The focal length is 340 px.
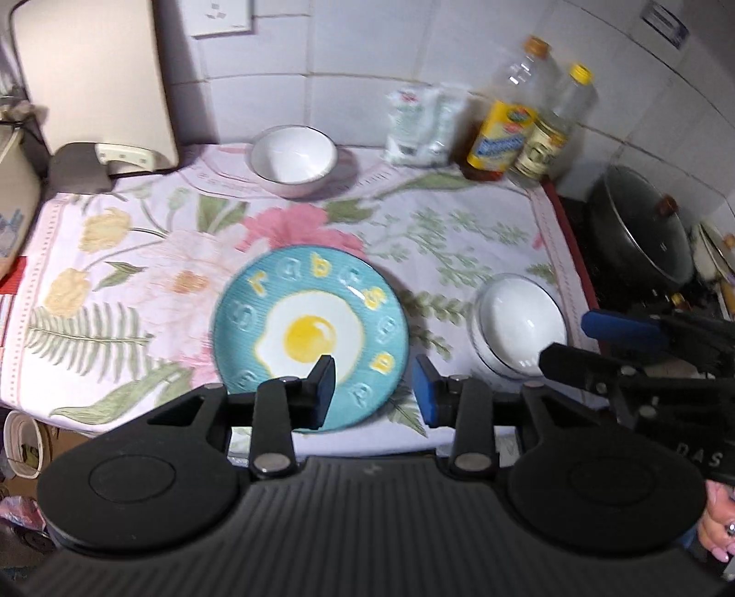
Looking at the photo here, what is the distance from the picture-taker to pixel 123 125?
370 millimetres

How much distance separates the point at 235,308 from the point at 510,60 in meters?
0.489

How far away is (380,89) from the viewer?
1.468 ft

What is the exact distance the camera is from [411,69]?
16.37 inches

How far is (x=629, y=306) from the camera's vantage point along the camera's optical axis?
49.2 cm

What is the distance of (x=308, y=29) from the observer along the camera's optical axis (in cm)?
34.9

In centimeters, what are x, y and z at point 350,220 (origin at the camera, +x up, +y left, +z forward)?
(8.6, 2.7, 46.6)

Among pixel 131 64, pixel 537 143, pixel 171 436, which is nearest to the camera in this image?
pixel 171 436

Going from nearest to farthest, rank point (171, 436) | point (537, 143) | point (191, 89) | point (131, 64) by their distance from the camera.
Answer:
1. point (171, 436)
2. point (131, 64)
3. point (191, 89)
4. point (537, 143)

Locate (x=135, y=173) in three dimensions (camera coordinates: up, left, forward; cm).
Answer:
(18.0, 38.5, 44.4)

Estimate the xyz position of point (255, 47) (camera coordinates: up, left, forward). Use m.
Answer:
(0.316, 0.154, 0.361)

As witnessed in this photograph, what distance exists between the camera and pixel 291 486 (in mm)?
53

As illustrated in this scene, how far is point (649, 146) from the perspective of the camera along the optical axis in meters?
0.505

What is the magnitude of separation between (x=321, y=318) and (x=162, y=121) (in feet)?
1.196

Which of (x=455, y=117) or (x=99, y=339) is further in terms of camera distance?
(x=455, y=117)

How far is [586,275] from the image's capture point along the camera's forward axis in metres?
0.492

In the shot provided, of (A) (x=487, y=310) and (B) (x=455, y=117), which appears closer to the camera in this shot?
(A) (x=487, y=310)

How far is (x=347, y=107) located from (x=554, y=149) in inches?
13.27

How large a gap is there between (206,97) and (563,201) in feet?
2.303

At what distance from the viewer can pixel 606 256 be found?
18.68 inches

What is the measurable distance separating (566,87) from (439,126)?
0.714 feet

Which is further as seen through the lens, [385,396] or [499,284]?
[499,284]

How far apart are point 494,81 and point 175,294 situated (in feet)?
1.757
